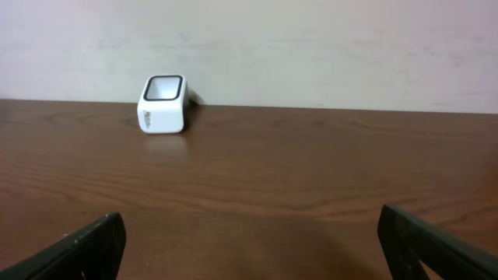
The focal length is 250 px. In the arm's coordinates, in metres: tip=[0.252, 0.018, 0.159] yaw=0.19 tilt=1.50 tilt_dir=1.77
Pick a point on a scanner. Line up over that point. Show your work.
Scanner: at (163, 104)
Where the gripper would land: below the picture
Error right in the picture ≈ -0.162 m
Error up in the picture ≈ 0.374 m
Picture right, in the arm's axes = (cos(yaw), sin(yaw)) = (cos(0.19), sin(0.19)) = (0.982, 0.189)
Picture up, in the arm's axes = (-sin(yaw), cos(yaw)) = (-0.189, 0.982)
Move = error right × picture right + error up × picture up = -0.162 × (0.982, 0.189) + 0.374 × (-0.189, 0.982) = (-0.230, 0.337) m
Target = tip + move = (0.252, 0.018) + (-0.230, 0.337) = (0.022, 0.355) m
Length of the move = √((-0.230)² + 0.337²) = 0.408 m
Lined up before moving (within 0.02 m)? 0.408 ≥ 0.02, so no
